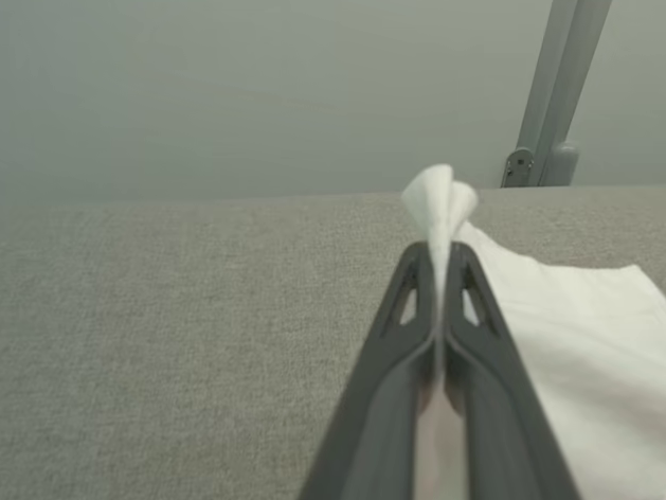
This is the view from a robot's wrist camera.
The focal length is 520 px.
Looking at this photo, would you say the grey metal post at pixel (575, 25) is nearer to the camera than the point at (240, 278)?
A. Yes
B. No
B
